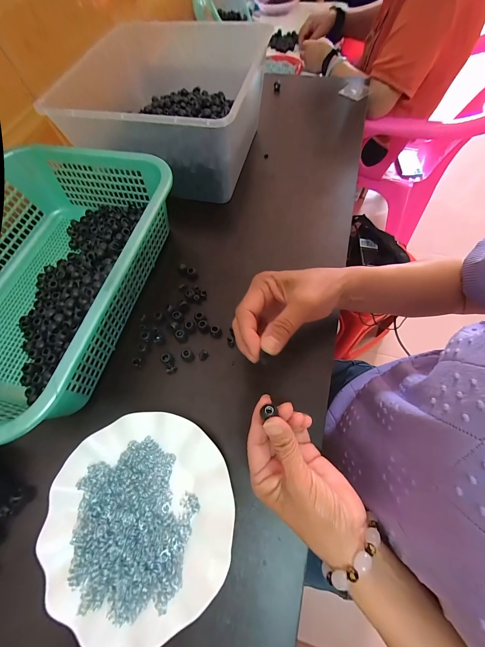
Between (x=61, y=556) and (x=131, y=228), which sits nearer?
(x=61, y=556)

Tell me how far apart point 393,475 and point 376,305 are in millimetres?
182

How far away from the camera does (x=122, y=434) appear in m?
0.28

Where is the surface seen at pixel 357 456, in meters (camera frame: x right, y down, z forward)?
(0.127, 0.147, 0.277)

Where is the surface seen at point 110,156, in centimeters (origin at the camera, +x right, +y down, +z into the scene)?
(-19.4, -24.4, 36.7)

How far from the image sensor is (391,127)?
726mm

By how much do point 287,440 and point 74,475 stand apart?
23.1cm

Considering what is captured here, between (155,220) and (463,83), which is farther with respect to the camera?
(463,83)

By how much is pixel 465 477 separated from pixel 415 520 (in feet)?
0.18

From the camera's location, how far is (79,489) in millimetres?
262

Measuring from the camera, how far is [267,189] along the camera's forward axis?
0.49 metres

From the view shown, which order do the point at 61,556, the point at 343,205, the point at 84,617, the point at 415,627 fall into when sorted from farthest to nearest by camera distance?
the point at 343,205
the point at 61,556
the point at 84,617
the point at 415,627

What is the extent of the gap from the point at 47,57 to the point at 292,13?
986 millimetres

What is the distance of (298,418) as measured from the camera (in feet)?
0.74

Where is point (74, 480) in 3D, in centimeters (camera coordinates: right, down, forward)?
(-17.8, 16.5, 26.5)

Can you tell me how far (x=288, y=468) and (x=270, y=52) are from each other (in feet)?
3.96

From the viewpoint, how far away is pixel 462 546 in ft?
0.48

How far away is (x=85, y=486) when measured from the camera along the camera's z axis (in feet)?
0.87

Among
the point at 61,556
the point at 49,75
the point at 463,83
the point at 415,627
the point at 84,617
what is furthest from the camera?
the point at 463,83

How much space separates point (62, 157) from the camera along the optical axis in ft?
1.27

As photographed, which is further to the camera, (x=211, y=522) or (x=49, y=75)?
(x=49, y=75)

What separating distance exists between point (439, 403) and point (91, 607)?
13.33 inches

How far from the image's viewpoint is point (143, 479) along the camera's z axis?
0.882 feet
